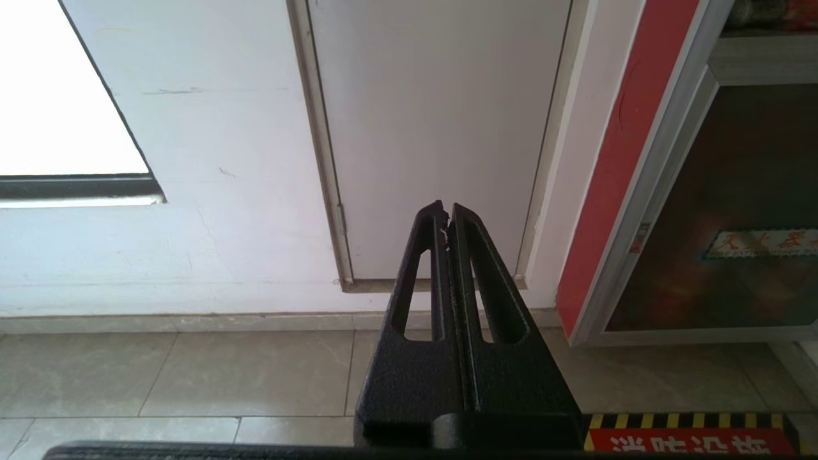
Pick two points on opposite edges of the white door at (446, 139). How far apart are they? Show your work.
Real size ≈ 49.8 cm
Edge pixels: (331, 139), (542, 139)
Apparent size = 542 − 331 = 211 px
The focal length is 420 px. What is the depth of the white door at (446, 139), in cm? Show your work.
Depth = focal length × real size ÷ apparent size = 420 × 49.8 ÷ 211 = 99.1 cm
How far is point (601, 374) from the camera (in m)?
1.238
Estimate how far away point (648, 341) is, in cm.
113.3
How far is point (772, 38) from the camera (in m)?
0.625
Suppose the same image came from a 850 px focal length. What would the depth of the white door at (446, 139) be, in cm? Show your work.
Depth = focal length × real size ÷ apparent size = 850 × 49.8 ÷ 211 = 200.6 cm
